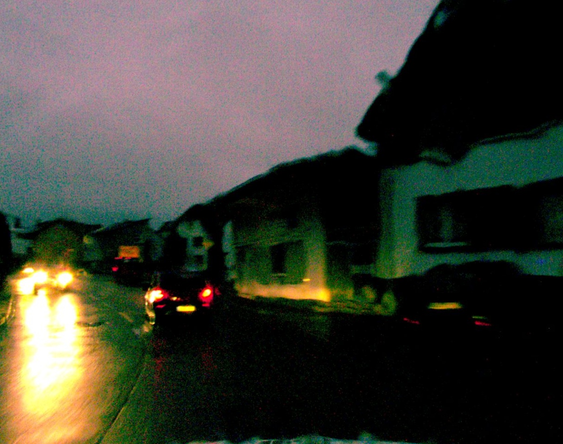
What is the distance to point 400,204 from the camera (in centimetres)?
1319

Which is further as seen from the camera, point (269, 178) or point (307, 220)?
point (307, 220)

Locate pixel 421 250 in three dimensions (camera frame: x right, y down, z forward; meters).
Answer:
(3.90, 0.81, 12.58)

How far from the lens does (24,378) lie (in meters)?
6.66

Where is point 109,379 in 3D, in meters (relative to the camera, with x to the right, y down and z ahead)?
(-2.47, 2.25, 6.40)

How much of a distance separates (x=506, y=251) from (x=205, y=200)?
17.8 metres

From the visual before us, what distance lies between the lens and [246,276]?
22.5 m

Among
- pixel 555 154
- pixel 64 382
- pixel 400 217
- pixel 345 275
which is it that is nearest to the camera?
pixel 64 382

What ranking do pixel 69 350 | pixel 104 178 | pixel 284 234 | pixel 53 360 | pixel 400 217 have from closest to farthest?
1. pixel 53 360
2. pixel 69 350
3. pixel 400 217
4. pixel 284 234
5. pixel 104 178

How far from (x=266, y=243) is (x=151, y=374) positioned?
1329 centimetres

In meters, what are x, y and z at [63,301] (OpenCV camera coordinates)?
(-12.25, 4.50, 25.49)

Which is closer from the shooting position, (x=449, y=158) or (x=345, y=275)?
(x=449, y=158)

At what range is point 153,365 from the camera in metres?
7.14

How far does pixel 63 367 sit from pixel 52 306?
2052 centimetres

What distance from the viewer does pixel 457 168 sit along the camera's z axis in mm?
12137

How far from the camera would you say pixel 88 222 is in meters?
44.8

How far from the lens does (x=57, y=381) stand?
21.2 feet

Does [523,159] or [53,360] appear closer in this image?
[53,360]

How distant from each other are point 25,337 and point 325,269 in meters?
9.26

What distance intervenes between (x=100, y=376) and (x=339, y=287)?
10297 mm

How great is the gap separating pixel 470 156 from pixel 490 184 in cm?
92

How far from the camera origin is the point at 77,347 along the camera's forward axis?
8.72 m

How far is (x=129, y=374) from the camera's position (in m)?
6.65
